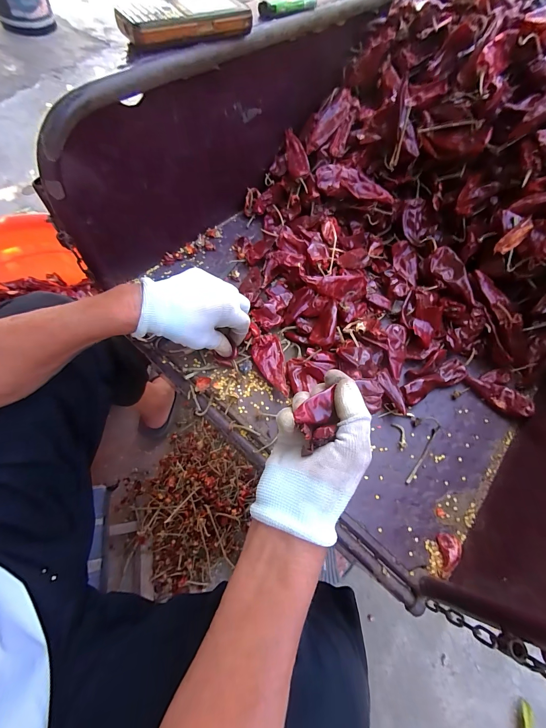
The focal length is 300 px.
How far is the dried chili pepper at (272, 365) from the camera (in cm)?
38.9
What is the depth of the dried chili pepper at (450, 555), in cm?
31.0
